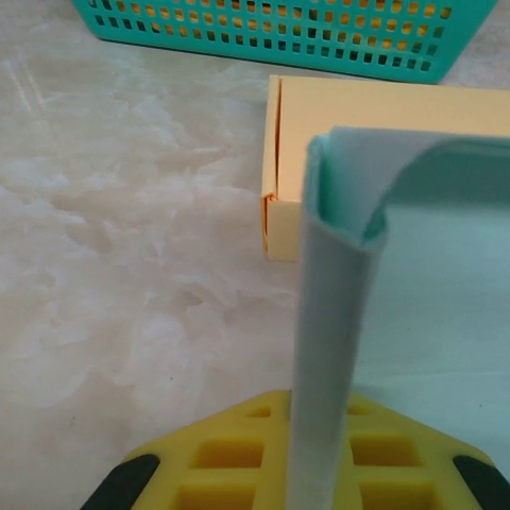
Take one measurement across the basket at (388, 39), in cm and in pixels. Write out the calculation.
Actual size ~ 26.6 cm
Edges: (113, 41), (469, 41)
Size in pixels = 469 - 113 = 356 px
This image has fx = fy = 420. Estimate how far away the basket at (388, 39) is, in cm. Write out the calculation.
Distance = focal length * actual size / size in pixels = 420 * 26.6 / 356 = 31.4 cm
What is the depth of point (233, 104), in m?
0.289
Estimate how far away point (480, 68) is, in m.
0.348
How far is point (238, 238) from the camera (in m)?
0.217
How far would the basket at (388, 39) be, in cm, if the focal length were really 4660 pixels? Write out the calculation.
Distance = focal length * actual size / size in pixels = 4660 * 26.6 / 356 = 348.2 cm
